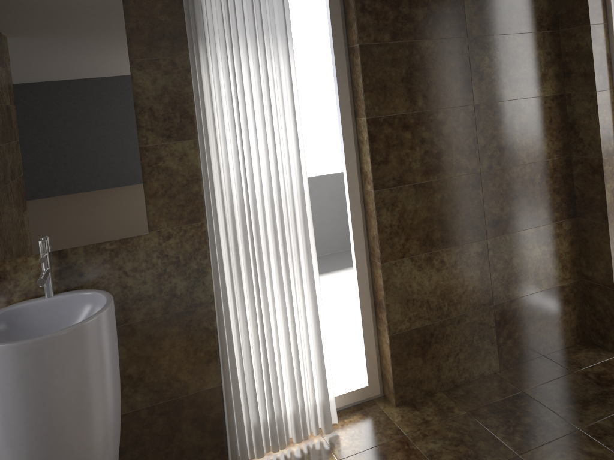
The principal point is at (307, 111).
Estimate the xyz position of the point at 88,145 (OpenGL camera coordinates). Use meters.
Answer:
(-0.87, -0.14, -2.06)

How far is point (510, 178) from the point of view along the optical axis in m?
2.80

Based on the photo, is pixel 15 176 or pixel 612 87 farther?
pixel 612 87

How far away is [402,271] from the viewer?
2.56 m

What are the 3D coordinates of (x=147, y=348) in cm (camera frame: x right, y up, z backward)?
(-66, -98, -214)

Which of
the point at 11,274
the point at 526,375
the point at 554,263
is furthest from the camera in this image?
the point at 554,263

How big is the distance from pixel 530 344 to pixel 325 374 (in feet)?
4.08

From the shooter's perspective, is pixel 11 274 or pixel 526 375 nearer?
pixel 11 274

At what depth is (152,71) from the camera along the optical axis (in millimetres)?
2158

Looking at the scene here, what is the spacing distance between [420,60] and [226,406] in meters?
1.81

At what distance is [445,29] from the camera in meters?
2.67

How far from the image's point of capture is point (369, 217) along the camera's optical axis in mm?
2579

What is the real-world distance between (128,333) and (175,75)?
1076 mm

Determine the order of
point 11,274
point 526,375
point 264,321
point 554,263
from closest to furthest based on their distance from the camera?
1. point 11,274
2. point 264,321
3. point 526,375
4. point 554,263

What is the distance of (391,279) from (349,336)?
108 centimetres

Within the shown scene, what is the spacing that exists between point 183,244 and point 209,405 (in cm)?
71

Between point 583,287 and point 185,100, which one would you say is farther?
point 583,287

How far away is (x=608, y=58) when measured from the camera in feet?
9.15

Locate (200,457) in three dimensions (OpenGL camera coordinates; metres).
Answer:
(-0.45, -1.48, -2.20)

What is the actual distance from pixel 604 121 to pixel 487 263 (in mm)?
982

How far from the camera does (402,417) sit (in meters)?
2.46

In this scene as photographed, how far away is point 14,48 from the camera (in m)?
1.97

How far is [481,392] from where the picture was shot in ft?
8.48
